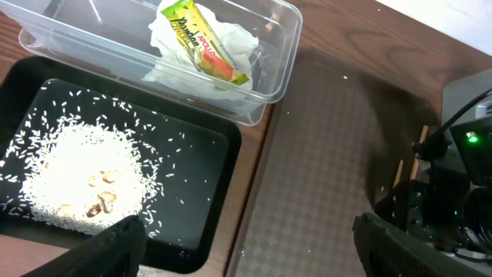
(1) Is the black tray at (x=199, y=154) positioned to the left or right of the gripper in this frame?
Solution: left
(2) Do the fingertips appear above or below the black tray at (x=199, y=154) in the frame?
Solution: below
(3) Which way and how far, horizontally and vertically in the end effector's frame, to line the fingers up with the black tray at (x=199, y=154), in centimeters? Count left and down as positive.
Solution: 6.6, 9.8
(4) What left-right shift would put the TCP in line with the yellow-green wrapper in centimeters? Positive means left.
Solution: 5.7
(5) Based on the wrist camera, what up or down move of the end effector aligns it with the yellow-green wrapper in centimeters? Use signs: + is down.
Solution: -4.1
